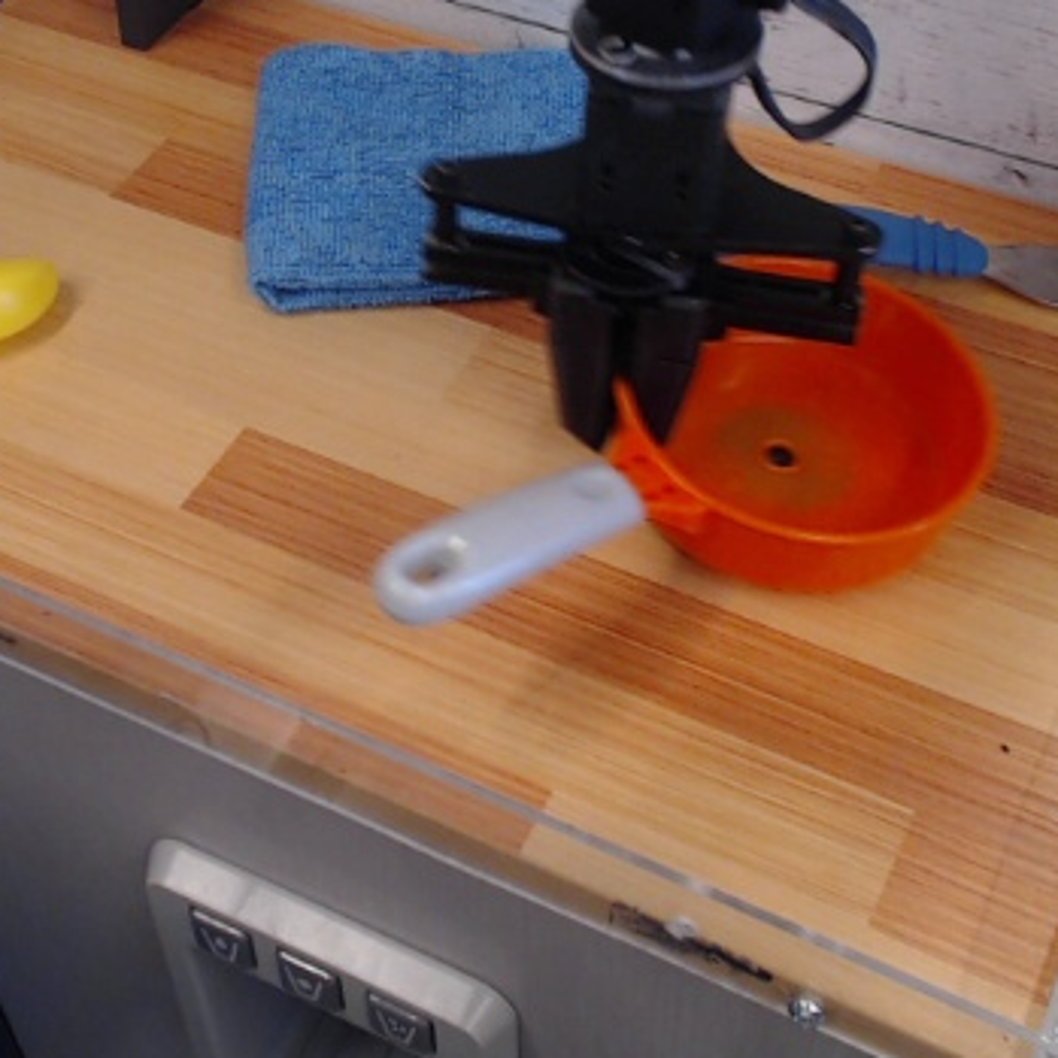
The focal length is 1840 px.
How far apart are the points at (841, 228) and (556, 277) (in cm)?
6.4
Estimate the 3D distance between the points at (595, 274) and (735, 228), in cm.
3.5
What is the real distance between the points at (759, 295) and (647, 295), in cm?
2.6
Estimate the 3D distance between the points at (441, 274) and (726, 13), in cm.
9.8
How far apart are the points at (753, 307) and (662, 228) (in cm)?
3.3
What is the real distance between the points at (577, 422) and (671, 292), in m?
0.04
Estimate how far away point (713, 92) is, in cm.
37.2
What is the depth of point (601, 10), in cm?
37.6
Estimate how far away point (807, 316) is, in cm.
41.8
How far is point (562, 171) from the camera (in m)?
0.42
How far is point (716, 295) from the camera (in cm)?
41.1
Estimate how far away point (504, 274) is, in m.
0.43
